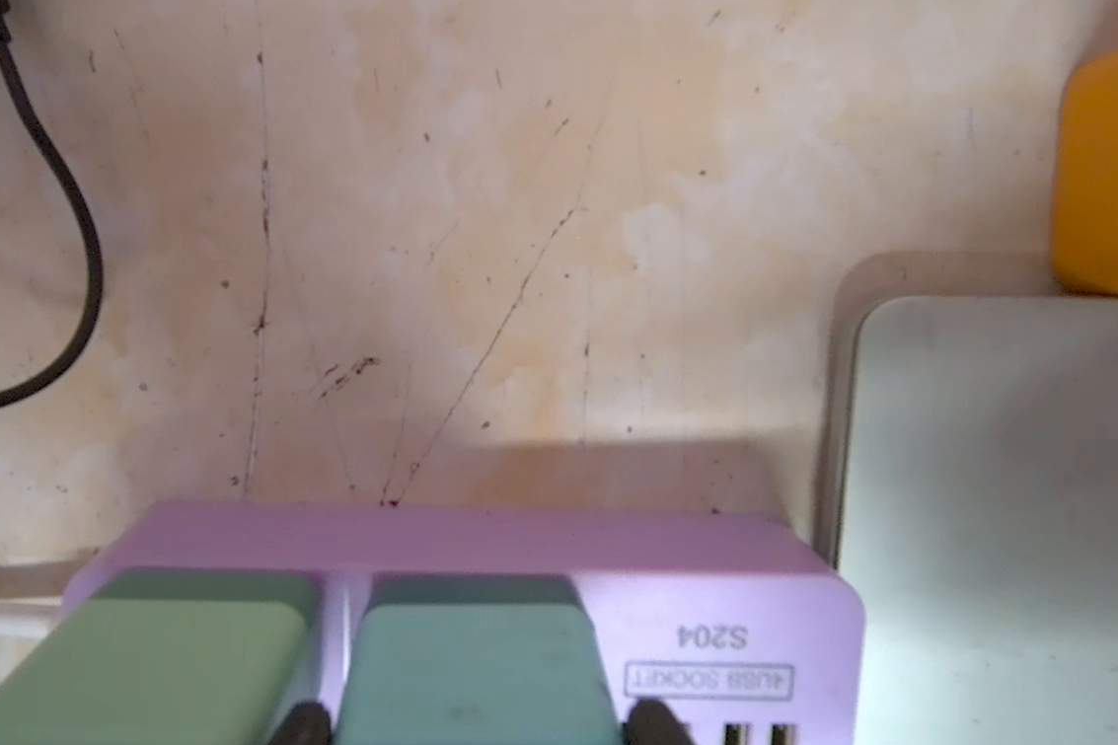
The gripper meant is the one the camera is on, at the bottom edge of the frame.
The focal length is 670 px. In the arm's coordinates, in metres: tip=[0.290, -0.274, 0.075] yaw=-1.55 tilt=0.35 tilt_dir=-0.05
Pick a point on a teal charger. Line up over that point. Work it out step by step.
Teal charger: at (471, 720)
Spot straight below the gripper: (471, 737)
Gap right in the image ≈ 0.000 m
Gap up in the image ≈ 0.007 m
Image right, in the arm's axes = (cos(yaw), sin(yaw)) = (cos(-1.55), sin(-1.55)) = (0.021, -1.000)
Image up, in the arm's axes = (-sin(yaw), cos(yaw)) = (1.000, 0.021)
Move = gap right * image right + gap up * image up = 0.000 * (0.021, -1.000) + 0.007 * (1.000, 0.021) = (0.007, 0.000) m
New position = tip + move = (0.290, -0.274) + (0.007, 0.000) = (0.297, -0.274) m
Length of the move = sqrt(0.007^2 + 0.000^2) = 0.007 m
Lined up already (within 0.02 m)? 0.007 < 0.02, so yes
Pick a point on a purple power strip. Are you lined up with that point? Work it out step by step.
Purple power strip: at (727, 595)
Spot straight below the gripper: (471, 737)
Gap right in the image ≈ 0.051 m
Gap up in the image ≈ 0.004 m
Image right, in the arm's axes = (cos(yaw), sin(yaw)) = (cos(-1.55), sin(-1.55)) = (0.021, -1.000)
Image up, in the arm's axes = (-sin(yaw), cos(yaw)) = (1.000, 0.021)
Move = gap right * image right + gap up * image up = 0.051 * (0.021, -1.000) + 0.004 * (1.000, 0.021) = (0.005, -0.051) m
New position = tip + move = (0.290, -0.274) + (0.005, -0.051) = (0.295, -0.325) m
Length of the move = sqrt(0.005^2 + (-0.051)^2) = 0.051 m
Lined up (within 0.02 m)? 0.051 >= 0.02, so no
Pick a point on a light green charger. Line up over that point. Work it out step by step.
Light green charger: at (131, 700)
Spot straight below the gripper: (471, 737)
Gap right in the image ≈ -0.047 m
Gap up in the image ≈ 0.007 m
Image right, in the arm's axes = (cos(yaw), sin(yaw)) = (cos(-1.55), sin(-1.55)) = (0.021, -1.000)
Image up, in the arm's axes = (-sin(yaw), cos(yaw)) = (1.000, 0.021)
Move = gap right * image right + gap up * image up = -0.047 * (0.021, -1.000) + 0.007 * (1.000, 0.021) = (0.006, 0.047) m
New position = tip + move = (0.290, -0.274) + (0.006, 0.047) = (0.296, -0.227) m
Length of the move = sqrt(0.006^2 + 0.047^2) = 0.047 m
Lined up already (within 0.02 m)? 0.047 >= 0.02, so no
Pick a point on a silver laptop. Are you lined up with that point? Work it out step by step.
Silver laptop: at (1106, 546)
Spot straight below the gripper: (471, 737)
Gap right in the image ≈ 0.142 m
Gap up in the image ≈ 0.006 m
Image right, in the arm's axes = (cos(yaw), sin(yaw)) = (cos(-1.55), sin(-1.55)) = (0.021, -1.000)
Image up, in the arm's axes = (-sin(yaw), cos(yaw)) = (1.000, 0.021)
Move = gap right * image right + gap up * image up = 0.142 * (0.021, -1.000) + 0.006 * (1.000, 0.021) = (0.009, -0.142) m
New position = tip + move = (0.290, -0.274) + (0.009, -0.142) = (0.299, -0.416) m
Length of the move = sqrt(0.009^2 + (-0.142)^2) = 0.142 m
Lined up (within 0.02 m)? 0.142 >= 0.02, so no
